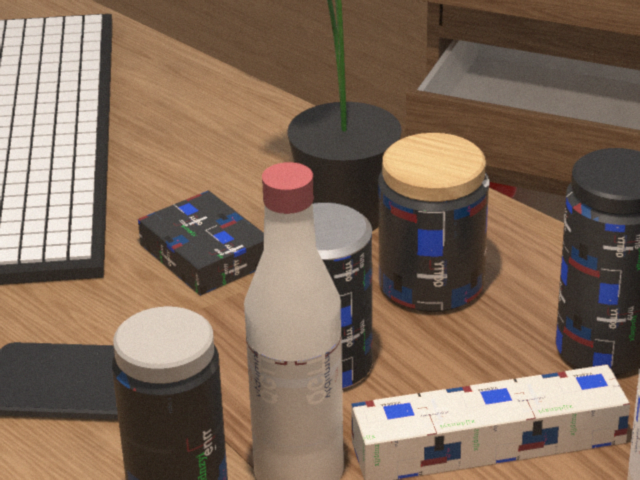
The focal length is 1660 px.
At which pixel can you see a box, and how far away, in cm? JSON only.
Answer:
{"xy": [202, 242], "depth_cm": 129.0}

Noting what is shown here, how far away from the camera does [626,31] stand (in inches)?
79.06

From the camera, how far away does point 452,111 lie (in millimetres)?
2156

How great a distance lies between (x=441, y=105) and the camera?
215.7 cm

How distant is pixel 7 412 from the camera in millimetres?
1160

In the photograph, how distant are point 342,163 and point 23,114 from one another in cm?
34.7

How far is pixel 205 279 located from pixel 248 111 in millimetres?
279

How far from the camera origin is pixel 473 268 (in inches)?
48.69

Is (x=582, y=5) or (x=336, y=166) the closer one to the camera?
(x=336, y=166)

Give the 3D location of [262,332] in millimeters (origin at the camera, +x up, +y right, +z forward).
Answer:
(-57, -35, 1019)

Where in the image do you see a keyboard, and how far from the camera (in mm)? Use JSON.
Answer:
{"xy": [54, 147], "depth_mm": 1437}

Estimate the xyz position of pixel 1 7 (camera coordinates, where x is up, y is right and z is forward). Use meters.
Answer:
(0.237, -0.324, 1.692)

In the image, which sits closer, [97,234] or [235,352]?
[235,352]

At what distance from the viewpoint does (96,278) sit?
4.263ft

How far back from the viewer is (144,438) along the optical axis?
1010 mm

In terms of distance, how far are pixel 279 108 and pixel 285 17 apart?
158.1 centimetres

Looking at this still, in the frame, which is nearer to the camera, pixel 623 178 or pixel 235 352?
pixel 623 178

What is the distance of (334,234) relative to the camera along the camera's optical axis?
1124 millimetres

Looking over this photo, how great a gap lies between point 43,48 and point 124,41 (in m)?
0.085
